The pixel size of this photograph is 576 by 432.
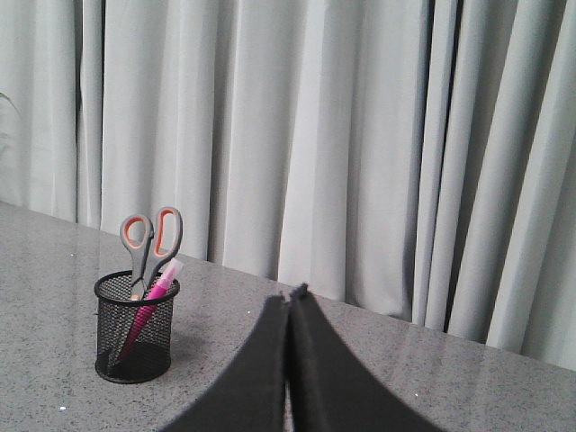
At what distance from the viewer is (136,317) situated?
0.47m

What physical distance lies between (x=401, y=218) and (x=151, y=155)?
52.1cm

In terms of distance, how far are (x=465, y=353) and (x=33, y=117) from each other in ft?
3.32

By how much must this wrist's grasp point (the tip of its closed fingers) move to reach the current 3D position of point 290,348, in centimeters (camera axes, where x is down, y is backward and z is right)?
(-0.3, 2.7, -0.1)

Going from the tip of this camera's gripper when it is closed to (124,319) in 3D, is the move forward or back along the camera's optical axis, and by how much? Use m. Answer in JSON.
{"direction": "forward", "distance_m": 0.355}

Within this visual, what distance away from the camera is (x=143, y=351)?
489 mm

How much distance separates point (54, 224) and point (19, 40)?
1.381 feet

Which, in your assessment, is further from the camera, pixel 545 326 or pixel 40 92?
pixel 40 92

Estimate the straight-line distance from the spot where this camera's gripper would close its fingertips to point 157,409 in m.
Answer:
0.39

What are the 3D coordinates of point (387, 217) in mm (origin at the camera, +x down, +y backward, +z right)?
(18, -735, 160)

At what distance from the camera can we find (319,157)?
0.73m

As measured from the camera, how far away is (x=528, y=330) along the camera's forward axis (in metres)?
0.67

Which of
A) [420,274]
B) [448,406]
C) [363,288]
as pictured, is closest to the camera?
[448,406]

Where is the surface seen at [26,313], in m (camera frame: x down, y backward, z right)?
(0.143, -0.593, -0.354)

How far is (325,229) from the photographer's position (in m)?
0.75

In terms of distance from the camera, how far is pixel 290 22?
758 mm

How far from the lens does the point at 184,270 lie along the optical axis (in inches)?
31.70

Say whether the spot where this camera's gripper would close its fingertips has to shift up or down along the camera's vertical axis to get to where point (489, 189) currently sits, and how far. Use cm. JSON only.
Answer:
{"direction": "up", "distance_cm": 5.7}

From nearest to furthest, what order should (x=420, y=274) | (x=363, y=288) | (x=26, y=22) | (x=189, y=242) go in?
1. (x=420, y=274)
2. (x=363, y=288)
3. (x=189, y=242)
4. (x=26, y=22)

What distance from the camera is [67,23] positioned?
915 mm

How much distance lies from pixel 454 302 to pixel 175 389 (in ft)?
1.45

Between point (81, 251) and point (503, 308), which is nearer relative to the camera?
point (503, 308)

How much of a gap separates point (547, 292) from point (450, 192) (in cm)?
19.9

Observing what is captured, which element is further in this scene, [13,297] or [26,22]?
[26,22]

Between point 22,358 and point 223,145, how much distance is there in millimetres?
480

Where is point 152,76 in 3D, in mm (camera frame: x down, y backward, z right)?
(-257, -872, -274)

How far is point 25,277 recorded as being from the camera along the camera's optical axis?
0.69 m
